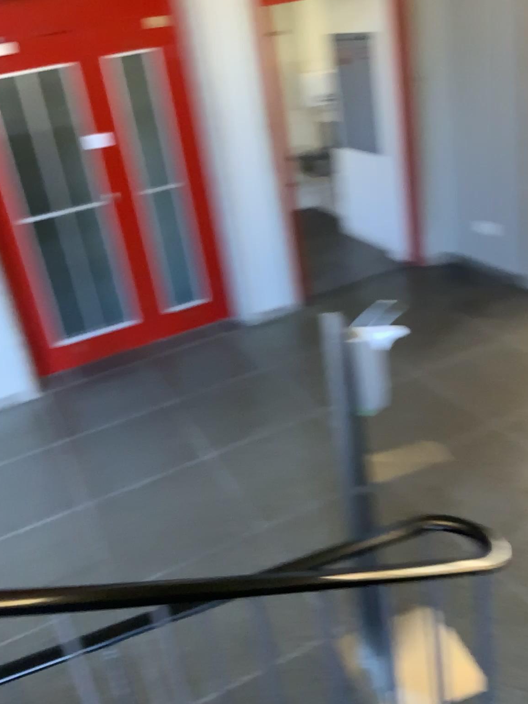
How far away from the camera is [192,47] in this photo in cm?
460

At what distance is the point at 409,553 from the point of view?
272 centimetres

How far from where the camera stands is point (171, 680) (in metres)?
2.69

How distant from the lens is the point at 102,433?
4.31 m

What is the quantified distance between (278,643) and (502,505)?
116 centimetres

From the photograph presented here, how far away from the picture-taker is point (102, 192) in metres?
4.77

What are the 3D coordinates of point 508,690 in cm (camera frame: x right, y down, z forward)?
(78, 108, 240)

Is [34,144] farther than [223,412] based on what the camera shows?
Yes

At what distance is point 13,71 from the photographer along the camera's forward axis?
4.38 meters

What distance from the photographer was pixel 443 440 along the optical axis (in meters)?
3.69

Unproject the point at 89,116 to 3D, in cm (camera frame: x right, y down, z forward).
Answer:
(-111, -150, 466)

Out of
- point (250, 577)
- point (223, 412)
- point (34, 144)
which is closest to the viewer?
point (250, 577)

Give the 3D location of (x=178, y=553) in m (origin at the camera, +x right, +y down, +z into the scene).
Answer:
(-0.37, 0.88, 3.29)

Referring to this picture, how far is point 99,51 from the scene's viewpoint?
14.9ft

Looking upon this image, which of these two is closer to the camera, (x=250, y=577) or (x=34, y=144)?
(x=250, y=577)

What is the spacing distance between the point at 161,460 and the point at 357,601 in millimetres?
1546

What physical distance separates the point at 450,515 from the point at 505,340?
1.80 metres

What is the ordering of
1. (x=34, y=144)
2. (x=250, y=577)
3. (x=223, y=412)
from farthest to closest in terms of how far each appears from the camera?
(x=34, y=144) > (x=223, y=412) > (x=250, y=577)

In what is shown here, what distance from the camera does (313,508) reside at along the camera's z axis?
134 inches

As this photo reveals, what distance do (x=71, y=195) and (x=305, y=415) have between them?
2109mm

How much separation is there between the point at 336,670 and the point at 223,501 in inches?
44.0

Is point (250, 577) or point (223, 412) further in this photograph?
point (223, 412)

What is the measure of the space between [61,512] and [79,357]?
1.52 meters
